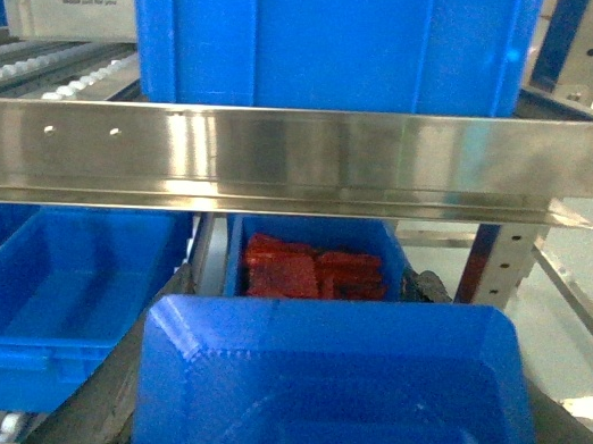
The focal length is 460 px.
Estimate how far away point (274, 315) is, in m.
0.072
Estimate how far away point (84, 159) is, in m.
0.404
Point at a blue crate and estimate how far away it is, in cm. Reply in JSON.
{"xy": [240, 370], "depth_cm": 6.7}
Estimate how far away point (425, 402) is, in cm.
6.6
